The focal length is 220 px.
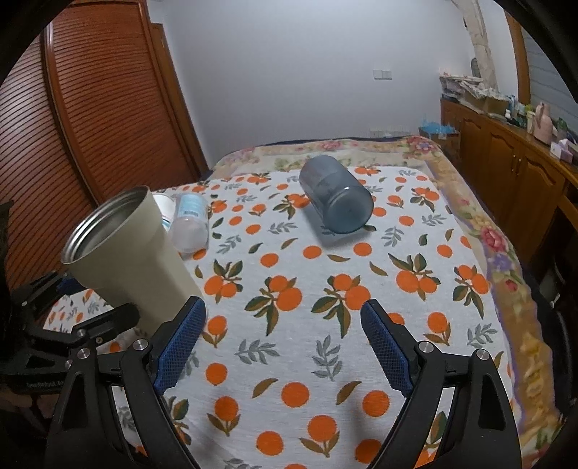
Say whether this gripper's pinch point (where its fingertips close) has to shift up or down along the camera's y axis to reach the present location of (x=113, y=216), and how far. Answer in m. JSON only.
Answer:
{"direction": "up", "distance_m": 0.057}

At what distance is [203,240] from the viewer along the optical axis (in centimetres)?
28.3

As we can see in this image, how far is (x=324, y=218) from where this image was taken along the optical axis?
0.24 meters

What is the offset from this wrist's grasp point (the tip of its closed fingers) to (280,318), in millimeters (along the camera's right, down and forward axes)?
(-4, 35, 64)

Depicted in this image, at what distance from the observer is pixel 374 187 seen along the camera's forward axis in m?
0.32

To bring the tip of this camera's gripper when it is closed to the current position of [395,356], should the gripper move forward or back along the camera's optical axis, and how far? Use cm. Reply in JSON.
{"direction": "back", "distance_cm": 5.9}

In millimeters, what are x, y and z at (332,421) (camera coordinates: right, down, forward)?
(35, 130, 116)

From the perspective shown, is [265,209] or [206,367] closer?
[206,367]

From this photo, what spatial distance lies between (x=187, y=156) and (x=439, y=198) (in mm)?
1402

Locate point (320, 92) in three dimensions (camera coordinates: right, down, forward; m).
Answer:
(0.347, -1.354, 1.706)

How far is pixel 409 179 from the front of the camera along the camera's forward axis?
325mm

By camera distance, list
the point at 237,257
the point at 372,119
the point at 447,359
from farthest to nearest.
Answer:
1. the point at 372,119
2. the point at 237,257
3. the point at 447,359

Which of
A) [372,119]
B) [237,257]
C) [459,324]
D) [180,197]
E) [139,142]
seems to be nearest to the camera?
[459,324]

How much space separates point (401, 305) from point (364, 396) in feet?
0.29

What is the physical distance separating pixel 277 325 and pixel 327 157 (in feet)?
0.73

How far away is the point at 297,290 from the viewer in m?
0.21

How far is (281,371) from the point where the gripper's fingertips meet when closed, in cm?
7.3

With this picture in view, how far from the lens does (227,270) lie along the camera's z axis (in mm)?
252

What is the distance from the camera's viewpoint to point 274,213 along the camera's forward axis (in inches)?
12.63

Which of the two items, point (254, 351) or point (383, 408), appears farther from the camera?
point (254, 351)

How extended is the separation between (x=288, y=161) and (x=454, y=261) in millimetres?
1085

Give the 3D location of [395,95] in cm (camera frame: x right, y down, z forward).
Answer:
(104.5, -133.6, 154.6)

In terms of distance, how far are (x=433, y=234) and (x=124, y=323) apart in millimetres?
318

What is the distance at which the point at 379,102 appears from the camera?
1642 mm

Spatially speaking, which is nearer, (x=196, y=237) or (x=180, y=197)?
(x=196, y=237)

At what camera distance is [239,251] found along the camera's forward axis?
0.27m

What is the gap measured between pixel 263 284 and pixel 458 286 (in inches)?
8.09
